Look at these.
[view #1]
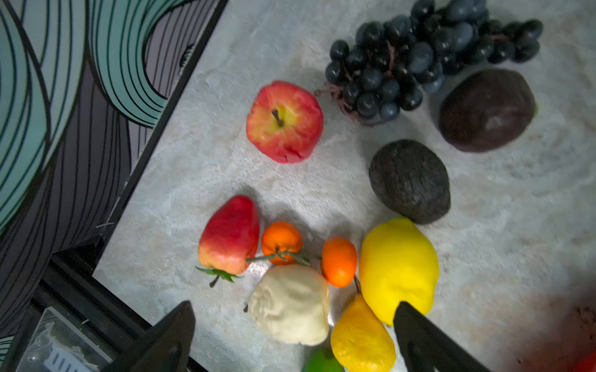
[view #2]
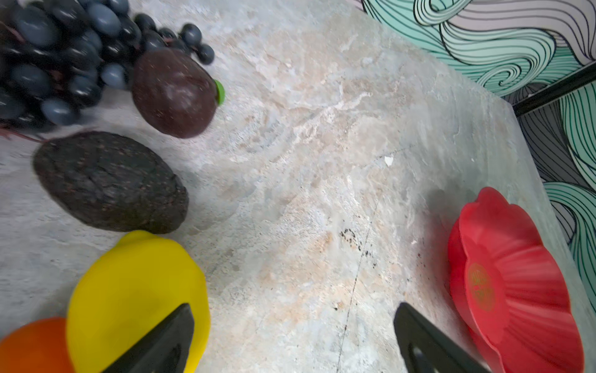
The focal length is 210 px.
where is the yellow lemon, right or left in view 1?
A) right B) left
A
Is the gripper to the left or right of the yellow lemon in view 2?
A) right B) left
A
